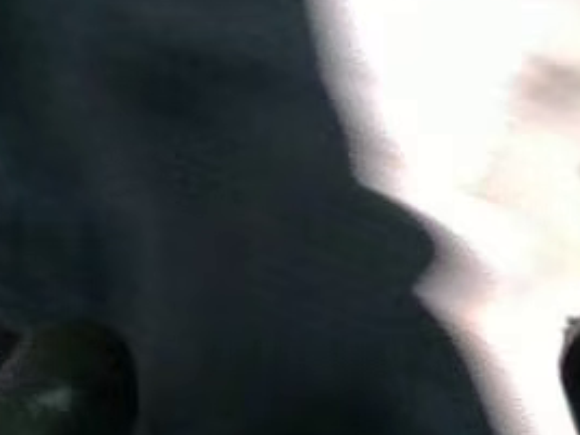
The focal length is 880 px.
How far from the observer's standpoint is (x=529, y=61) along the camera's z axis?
1027 millimetres

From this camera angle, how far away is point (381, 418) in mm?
100

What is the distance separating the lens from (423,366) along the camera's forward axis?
9.9 cm

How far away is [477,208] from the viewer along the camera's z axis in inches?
36.61

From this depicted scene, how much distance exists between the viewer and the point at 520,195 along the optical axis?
0.944 meters
